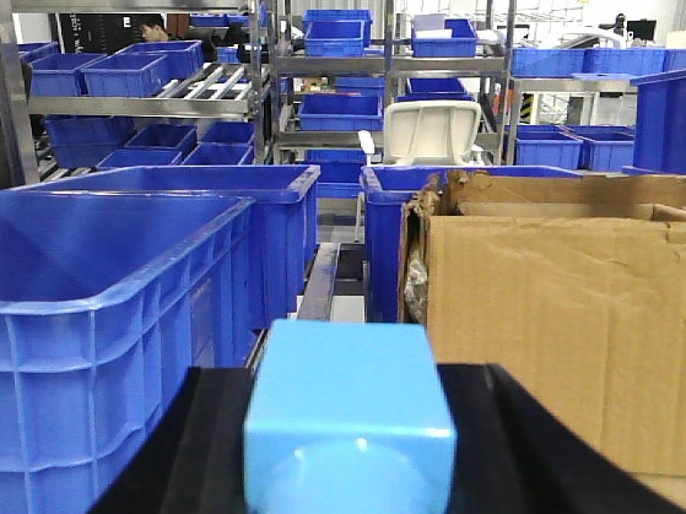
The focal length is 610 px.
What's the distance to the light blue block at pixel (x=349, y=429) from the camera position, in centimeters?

8.5 centimeters

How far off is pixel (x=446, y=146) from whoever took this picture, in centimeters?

232.6 centimeters

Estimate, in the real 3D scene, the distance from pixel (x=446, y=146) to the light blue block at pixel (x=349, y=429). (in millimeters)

2319 millimeters

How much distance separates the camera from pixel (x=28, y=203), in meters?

0.663 meters

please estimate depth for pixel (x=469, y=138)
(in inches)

91.6 inches

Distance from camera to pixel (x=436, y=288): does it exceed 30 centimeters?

yes

